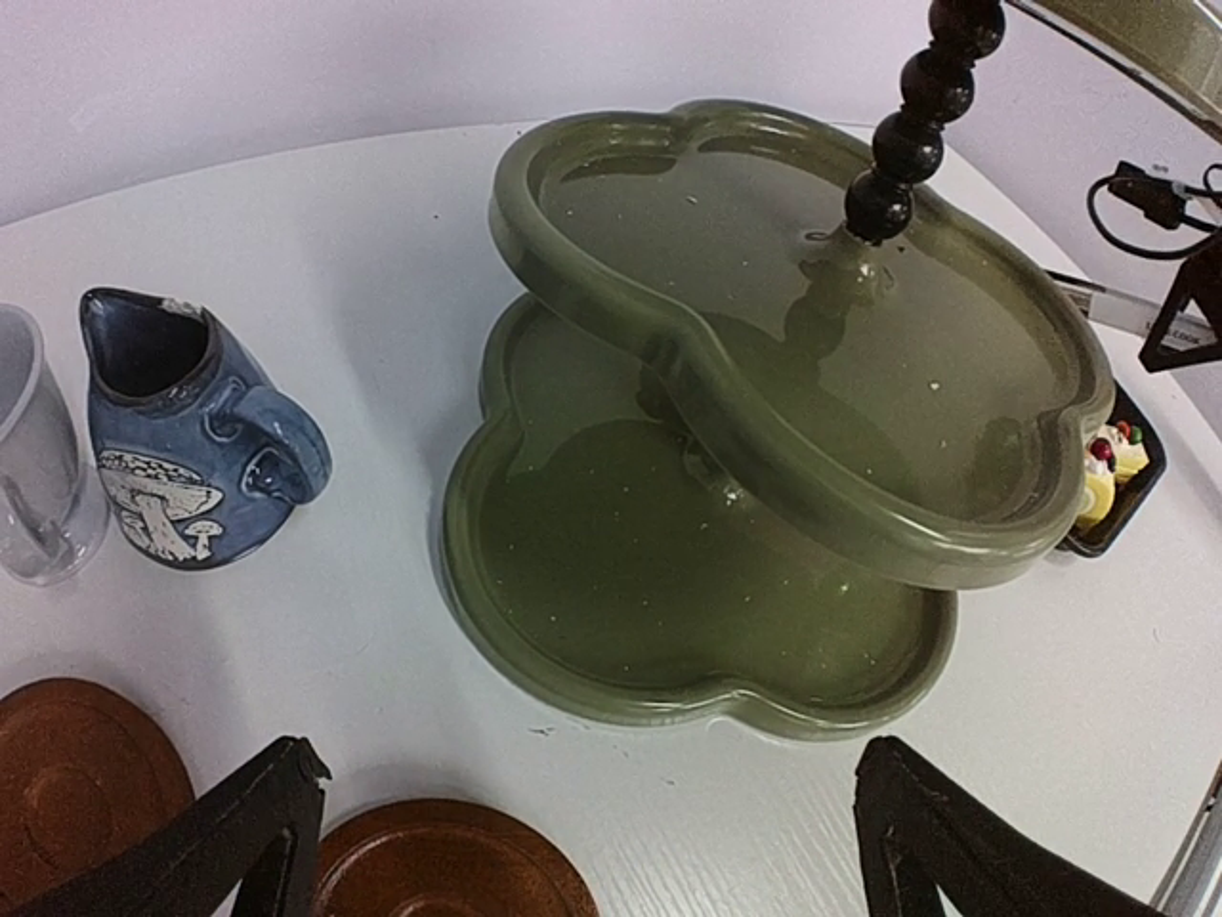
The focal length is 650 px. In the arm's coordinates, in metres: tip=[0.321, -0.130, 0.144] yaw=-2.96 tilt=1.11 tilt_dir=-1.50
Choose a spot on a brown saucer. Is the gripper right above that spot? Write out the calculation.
Brown saucer: at (422, 858)
Spot straight below the gripper: (509, 832)
Gap right in the picture ≈ -0.030 m
Gap up in the picture ≈ -0.012 m
Picture right, in the arm's axes = (cos(yaw), sin(yaw)) = (cos(-2.96), sin(-2.96)) = (-0.984, -0.181)
Picture up, in the arm's axes = (-sin(yaw), cos(yaw)) = (0.181, -0.984)
Move = gap right * picture right + gap up * picture up = -0.030 * (-0.984, -0.181) + (-0.012) * (0.181, -0.984) = (0.027, 0.017) m
Goal = tip + move = (0.321, -0.130) + (0.027, 0.017) = (0.348, -0.113) m
Distance to move = sqrt(0.027^2 + 0.017^2) = 0.032 m
Lined up (within 0.02 m)? 0.032 >= 0.02, so no
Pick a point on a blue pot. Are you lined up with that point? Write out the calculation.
Blue pot: at (210, 457)
Spot straight below the gripper: (509, 832)
Gap right in the picture ≈ -0.121 m
Gap up in the picture ≈ 0.107 m
Picture right, in the arm's axes = (cos(yaw), sin(yaw)) = (cos(-2.96), sin(-2.96)) = (-0.984, -0.181)
Picture up, in the arm's axes = (-sin(yaw), cos(yaw)) = (0.181, -0.984)
Move = gap right * picture right + gap up * picture up = -0.121 * (-0.984, -0.181) + 0.107 * (0.181, -0.984) = (0.138, -0.083) m
Goal = tip + move = (0.321, -0.130) + (0.138, -0.083) = (0.459, -0.213) m
Distance to move = sqrt(0.138^2 + (-0.083)^2) = 0.161 m
Lined up (within 0.02 m)? 0.161 >= 0.02, so no
